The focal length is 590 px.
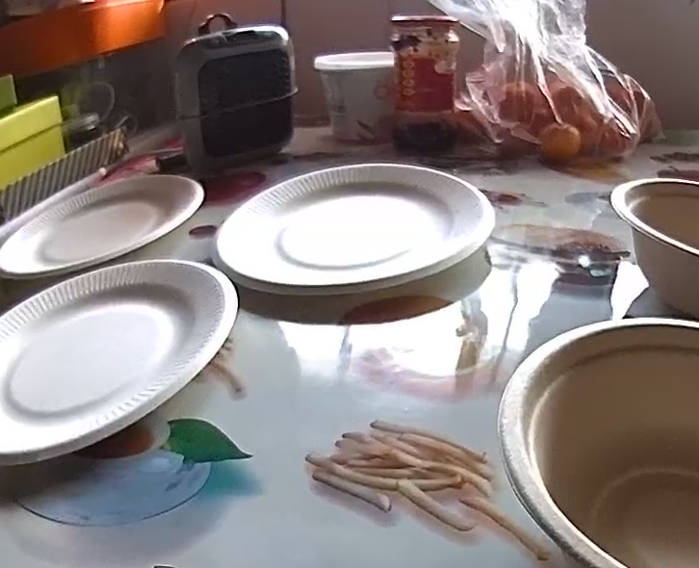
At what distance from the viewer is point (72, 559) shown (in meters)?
0.179

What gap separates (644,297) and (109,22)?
729mm

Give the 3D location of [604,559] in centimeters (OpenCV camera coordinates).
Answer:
(5.4, 5.8, 10.9)

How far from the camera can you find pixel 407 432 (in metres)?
0.222

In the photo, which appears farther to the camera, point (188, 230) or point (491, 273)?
point (188, 230)

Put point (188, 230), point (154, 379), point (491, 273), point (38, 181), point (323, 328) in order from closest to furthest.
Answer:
point (154, 379) → point (323, 328) → point (491, 273) → point (188, 230) → point (38, 181)

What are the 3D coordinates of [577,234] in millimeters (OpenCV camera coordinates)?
(151, -37, 379)

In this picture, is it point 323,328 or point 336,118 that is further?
point 336,118

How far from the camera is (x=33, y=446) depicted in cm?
22.0

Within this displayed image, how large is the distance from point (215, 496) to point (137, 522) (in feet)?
0.102

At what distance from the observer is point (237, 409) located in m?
0.245

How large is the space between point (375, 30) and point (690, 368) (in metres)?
0.716

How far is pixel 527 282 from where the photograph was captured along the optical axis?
320 mm

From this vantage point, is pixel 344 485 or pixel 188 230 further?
pixel 188 230

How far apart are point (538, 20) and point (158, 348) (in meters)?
0.507

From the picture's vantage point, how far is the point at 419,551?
172 mm

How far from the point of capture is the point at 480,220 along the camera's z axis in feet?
1.165

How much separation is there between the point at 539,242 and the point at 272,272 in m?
0.169

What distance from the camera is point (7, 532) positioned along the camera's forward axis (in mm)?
193

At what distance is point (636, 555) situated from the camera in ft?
0.511

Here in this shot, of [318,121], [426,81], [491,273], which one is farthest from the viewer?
[318,121]

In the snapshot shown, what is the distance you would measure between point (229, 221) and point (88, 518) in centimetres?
23.7

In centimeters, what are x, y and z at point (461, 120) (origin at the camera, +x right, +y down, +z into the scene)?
(10.7, -16.7, 57.9)
